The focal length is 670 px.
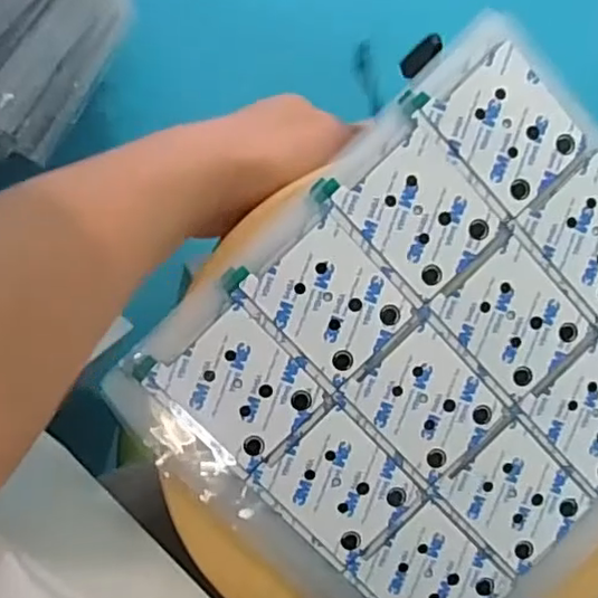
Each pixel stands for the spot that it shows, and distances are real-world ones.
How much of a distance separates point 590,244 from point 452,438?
12.0 centimetres

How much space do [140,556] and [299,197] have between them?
0.196 m

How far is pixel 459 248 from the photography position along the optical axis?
1.078ft

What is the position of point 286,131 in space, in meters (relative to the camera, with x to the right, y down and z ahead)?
(-0.005, -0.084, 0.351)

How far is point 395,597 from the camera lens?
0.336 meters

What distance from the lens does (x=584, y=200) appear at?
334 millimetres

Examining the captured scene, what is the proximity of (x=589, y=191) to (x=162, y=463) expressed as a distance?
0.253 metres

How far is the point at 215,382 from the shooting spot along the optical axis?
32.4 centimetres

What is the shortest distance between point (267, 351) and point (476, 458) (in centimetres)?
12.0

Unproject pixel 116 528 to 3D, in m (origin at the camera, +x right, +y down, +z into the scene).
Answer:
(-0.092, 0.118, 0.340)

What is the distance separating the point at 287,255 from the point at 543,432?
0.159 meters

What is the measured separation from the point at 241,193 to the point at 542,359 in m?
0.172

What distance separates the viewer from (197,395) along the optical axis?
323 millimetres

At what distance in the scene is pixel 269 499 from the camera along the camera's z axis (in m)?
0.329

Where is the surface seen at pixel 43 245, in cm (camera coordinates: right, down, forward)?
(-8.3, -1.7, 22.8)

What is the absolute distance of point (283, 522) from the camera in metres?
0.332

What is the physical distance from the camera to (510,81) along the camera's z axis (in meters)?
0.330

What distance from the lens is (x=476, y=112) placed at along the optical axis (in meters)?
0.329
